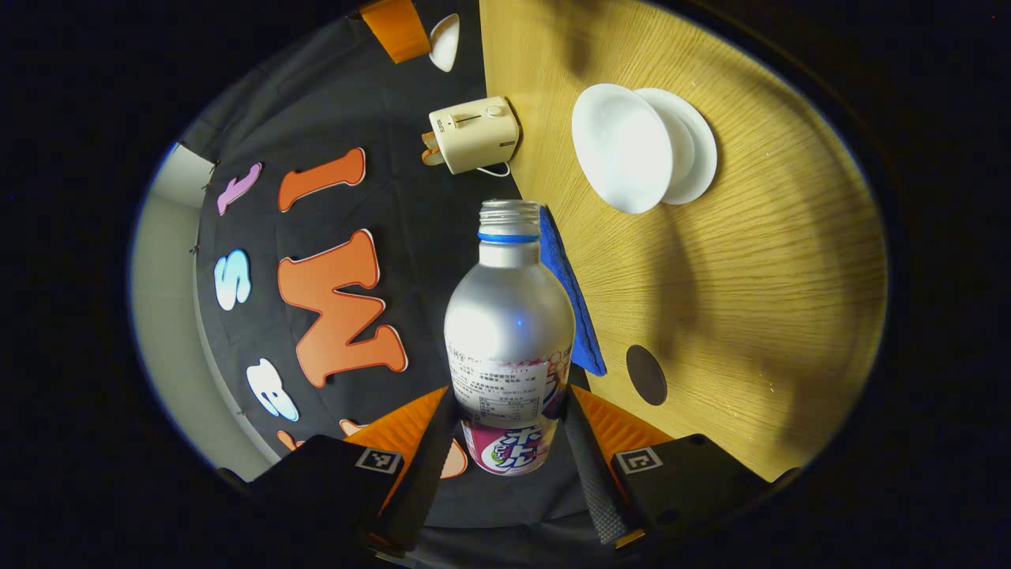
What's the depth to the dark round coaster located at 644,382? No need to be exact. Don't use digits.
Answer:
two hundred forty-five millimetres
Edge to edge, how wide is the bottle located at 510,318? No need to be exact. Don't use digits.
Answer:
fifty-three millimetres
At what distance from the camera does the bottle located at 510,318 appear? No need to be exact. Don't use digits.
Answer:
ninety millimetres
